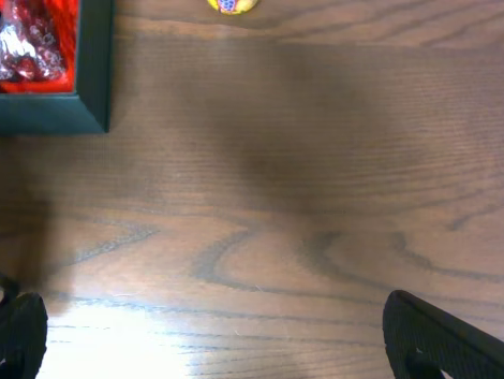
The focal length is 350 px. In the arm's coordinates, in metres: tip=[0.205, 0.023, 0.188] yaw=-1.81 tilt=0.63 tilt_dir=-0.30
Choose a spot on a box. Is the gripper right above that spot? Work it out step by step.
Box: at (71, 113)
Where the gripper would land: (201, 282)
Offset right in the image ≈ -0.098 m
Offset up in the image ≈ 0.124 m
Image right, in the arm's axes = (cos(yaw), sin(yaw)) = (cos(-1.81), sin(-1.81)) = (-0.237, -0.972)
Image up, in the arm's axes = (-sin(yaw), cos(yaw)) = (0.972, -0.237)
Move = offset right * image right + offset up * image up = -0.098 * (-0.237, -0.972) + 0.124 * (0.972, -0.237) = (0.144, 0.066) m
New position = tip + move = (0.205, 0.023) + (0.144, 0.066) = (0.349, 0.089) m
Length of the move = sqrt(0.144^2 + 0.066^2) = 0.158 m
Lined up (within 0.02 m)? 0.158 >= 0.02, so no
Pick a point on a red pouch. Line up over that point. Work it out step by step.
Red pouch: at (47, 15)
Where the gripper would land: (201, 282)
Offset right in the image ≈ -0.129 m
Offset up in the image ≈ 0.215 m
Image right, in the arm's axes = (cos(yaw), sin(yaw)) = (cos(-1.81), sin(-1.81)) = (-0.237, -0.972)
Image up, in the arm's axes = (-sin(yaw), cos(yaw)) = (0.972, -0.237)
Move = offset right * image right + offset up * image up = -0.129 * (-0.237, -0.972) + 0.215 * (0.972, -0.237) = (0.240, 0.074) m
New position = tip + move = (0.205, 0.023) + (0.240, 0.074) = (0.445, 0.097) m
Length of the move = sqrt(0.240^2 + 0.074^2) = 0.251 m
Lined up already (within 0.02 m)? 0.251 >= 0.02, so no
